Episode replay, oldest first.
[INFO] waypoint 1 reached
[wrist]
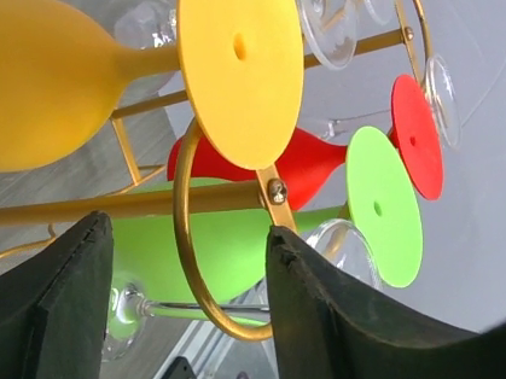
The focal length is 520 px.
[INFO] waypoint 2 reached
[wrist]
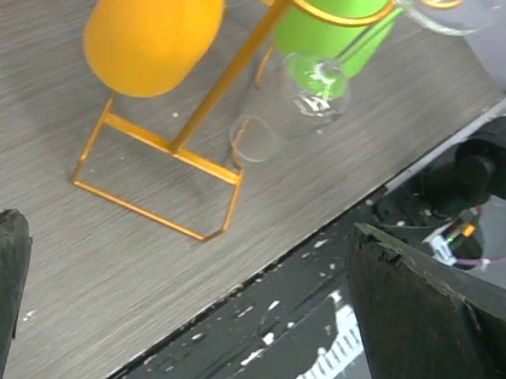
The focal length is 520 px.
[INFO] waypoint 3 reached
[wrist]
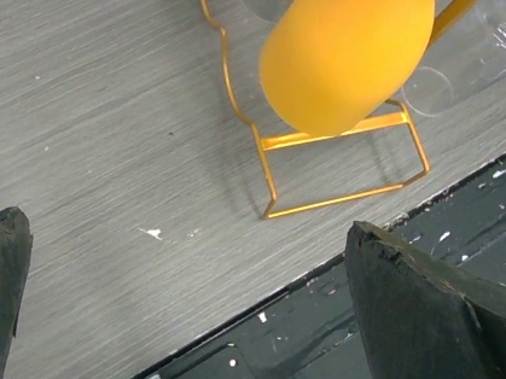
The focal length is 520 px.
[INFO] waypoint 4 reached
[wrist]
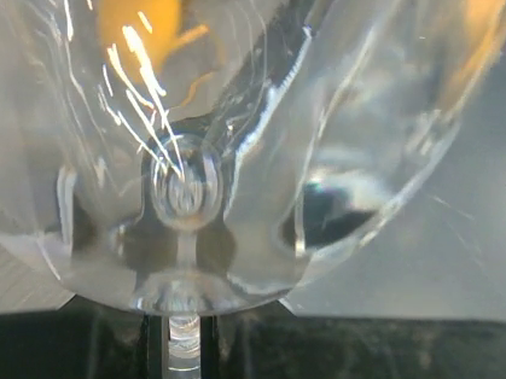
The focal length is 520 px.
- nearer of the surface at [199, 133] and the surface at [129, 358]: surface at [129, 358]
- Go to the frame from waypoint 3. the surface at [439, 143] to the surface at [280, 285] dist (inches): 8.7
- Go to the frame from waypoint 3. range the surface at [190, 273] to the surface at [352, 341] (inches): 6.2
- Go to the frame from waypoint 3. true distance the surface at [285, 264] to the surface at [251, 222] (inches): 1.9
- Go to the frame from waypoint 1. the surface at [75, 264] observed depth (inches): 4.0
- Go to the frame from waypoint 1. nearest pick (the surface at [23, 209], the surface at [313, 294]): surface at [313, 294]
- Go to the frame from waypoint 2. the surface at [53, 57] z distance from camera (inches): 20.4
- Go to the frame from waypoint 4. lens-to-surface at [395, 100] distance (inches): 3.7
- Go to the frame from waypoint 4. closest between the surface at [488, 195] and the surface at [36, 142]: surface at [36, 142]
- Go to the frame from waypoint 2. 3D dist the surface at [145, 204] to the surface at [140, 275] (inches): 2.8
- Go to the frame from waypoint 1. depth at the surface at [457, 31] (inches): 20.9
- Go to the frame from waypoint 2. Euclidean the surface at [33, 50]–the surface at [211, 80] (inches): 7.8
